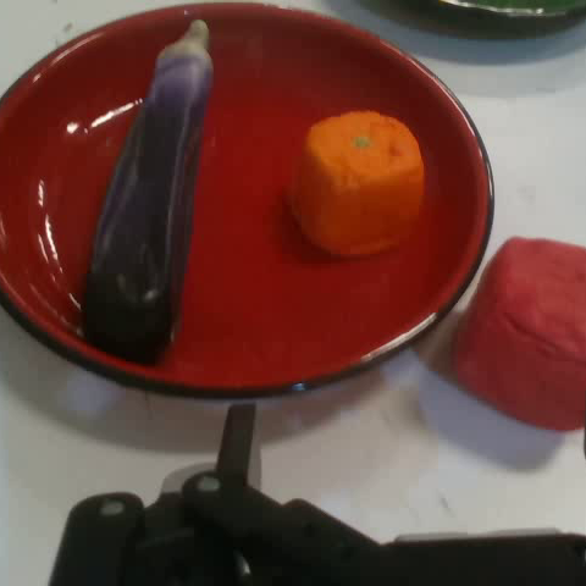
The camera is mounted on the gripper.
Query: Let me know the depth of the eggplant. [cm]
Result: 33.1
Query: The eggplant seen at (x=147, y=208) and the red plate seen at (x=247, y=329): distance? [cm]
Result: 7.1
Query: Can I get the width of the orange fruit seen at (x=357, y=183)? [cm]
Result: 6.4
